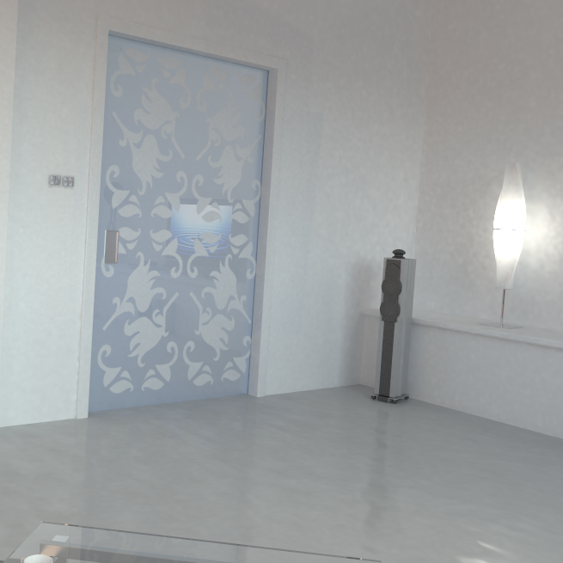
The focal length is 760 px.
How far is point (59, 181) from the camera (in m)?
4.678
